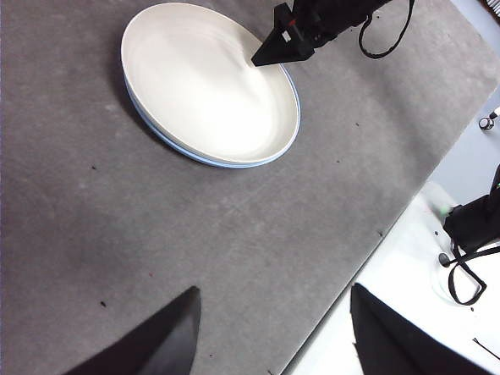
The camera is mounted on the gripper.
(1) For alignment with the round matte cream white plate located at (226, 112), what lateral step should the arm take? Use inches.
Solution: 2.3 inches to the left
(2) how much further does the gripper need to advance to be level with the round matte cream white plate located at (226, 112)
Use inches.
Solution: 13.6 inches
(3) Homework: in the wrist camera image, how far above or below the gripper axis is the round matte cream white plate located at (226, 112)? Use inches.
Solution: 0.6 inches up
